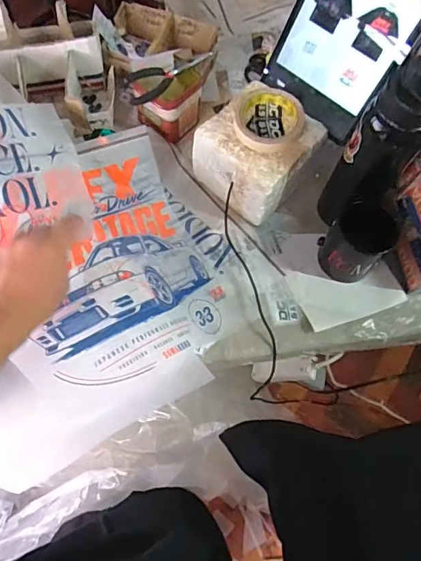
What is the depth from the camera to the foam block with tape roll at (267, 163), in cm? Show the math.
Edges: (297, 99), (211, 192)
Actual size across the view ~ 18.8 cm
Apparent size = sqrt((297 - 211)**2 + (192 - 99)**2) = 127 px
Focal length ~ 450 px
Distance = focal length * actual size / apparent size = 450 * 18.8 / 127 = 66.6 cm
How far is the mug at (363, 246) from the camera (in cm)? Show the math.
Edges: (387, 209), (325, 274)
Actual size across the view ~ 12.4 cm
Apparent size = sqrt((387 - 325)**2 + (274 - 209)**2) = 90 px
Distance = focal length * actual size / apparent size = 450 * 12.4 / 90 = 62.0 cm
